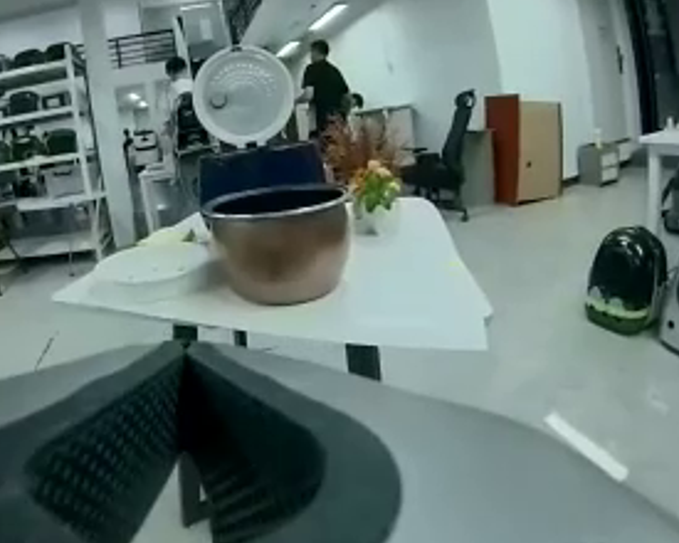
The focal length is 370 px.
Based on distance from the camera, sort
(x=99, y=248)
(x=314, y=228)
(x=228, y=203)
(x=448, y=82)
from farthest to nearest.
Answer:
(x=448, y=82), (x=99, y=248), (x=228, y=203), (x=314, y=228)

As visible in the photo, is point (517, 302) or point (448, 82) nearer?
point (517, 302)

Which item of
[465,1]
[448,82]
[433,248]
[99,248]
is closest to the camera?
[433,248]

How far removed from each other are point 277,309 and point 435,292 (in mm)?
227

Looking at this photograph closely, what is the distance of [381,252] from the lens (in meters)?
0.740

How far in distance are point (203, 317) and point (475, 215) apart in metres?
3.394

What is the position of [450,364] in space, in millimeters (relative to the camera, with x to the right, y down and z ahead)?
(477, 396, 1725)

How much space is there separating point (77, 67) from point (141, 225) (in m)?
1.779

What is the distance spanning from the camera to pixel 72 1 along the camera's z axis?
90.33 inches

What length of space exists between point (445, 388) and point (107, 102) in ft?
11.422

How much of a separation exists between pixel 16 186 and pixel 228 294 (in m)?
4.040

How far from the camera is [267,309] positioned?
0.552m

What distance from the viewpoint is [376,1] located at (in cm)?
423.3

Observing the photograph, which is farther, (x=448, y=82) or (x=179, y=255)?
(x=448, y=82)

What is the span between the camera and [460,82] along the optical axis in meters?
3.742

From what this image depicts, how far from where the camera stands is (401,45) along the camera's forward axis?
4.233 metres

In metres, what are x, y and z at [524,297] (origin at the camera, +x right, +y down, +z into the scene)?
(1.011, 0.168, 2.169)

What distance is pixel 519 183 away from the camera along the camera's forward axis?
140.66 inches

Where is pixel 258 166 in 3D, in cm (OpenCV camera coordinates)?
(-15.2, -20.3, 70.3)

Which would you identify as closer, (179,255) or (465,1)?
(179,255)

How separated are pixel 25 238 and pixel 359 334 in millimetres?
4032

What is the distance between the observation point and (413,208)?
1029 millimetres

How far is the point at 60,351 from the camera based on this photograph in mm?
1580
